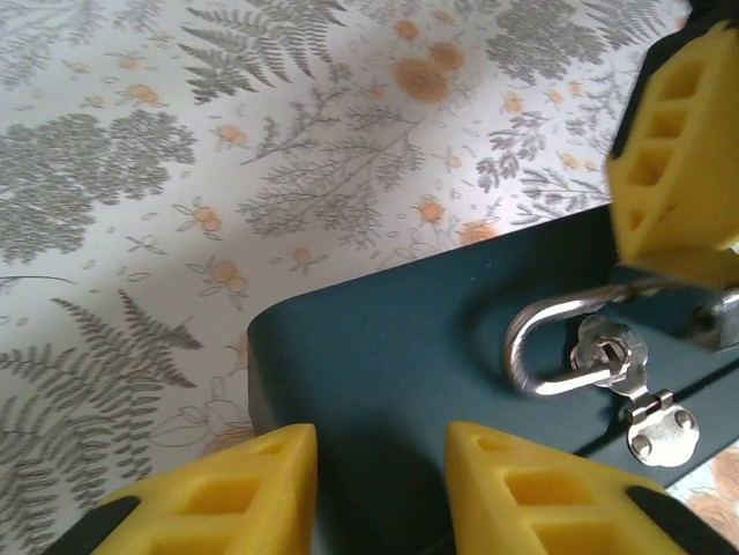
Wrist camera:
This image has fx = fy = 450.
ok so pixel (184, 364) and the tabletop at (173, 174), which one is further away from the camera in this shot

The tabletop at (173, 174) is further.

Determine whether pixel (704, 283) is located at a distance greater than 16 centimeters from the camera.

no

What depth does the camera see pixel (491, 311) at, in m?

Depth: 0.122 meters.

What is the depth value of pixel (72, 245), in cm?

22.4 centimeters or so.

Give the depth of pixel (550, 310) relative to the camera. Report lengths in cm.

Its depth is about 10.9 centimeters.

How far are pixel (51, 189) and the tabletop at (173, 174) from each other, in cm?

The distance is about 6.1 centimeters.

